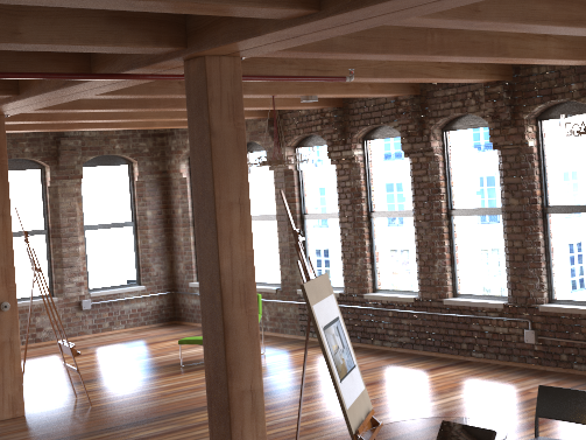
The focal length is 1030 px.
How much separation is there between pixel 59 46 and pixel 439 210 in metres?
6.63

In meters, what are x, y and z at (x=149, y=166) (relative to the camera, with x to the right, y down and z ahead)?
(-2.34, -0.89, 17.10)

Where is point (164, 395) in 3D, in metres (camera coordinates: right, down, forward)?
(-1.37, 1.88, 11.33)

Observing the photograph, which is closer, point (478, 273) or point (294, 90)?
point (294, 90)

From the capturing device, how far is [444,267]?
12.2 m

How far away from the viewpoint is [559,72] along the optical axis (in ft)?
34.3

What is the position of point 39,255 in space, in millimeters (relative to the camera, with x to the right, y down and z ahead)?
(-3889, 527, 16187)

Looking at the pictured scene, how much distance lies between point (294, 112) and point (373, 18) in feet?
27.6

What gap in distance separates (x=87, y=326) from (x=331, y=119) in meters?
5.71

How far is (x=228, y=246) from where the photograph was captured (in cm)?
709

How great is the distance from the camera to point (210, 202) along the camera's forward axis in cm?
708

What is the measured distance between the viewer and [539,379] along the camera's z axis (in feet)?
34.4

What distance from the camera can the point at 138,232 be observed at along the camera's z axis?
674 inches

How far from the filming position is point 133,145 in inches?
666

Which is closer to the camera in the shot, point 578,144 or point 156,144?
point 578,144

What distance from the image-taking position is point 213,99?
23.1 feet

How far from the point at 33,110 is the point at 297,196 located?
4.66 metres

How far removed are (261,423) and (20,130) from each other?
7899 millimetres

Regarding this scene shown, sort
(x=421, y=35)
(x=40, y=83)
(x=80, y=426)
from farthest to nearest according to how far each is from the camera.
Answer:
(x=80, y=426), (x=40, y=83), (x=421, y=35)

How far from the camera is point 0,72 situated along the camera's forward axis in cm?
702

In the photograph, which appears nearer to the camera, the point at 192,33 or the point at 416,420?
the point at 416,420

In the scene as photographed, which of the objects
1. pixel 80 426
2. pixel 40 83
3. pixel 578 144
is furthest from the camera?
pixel 80 426

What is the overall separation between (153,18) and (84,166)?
10176 mm
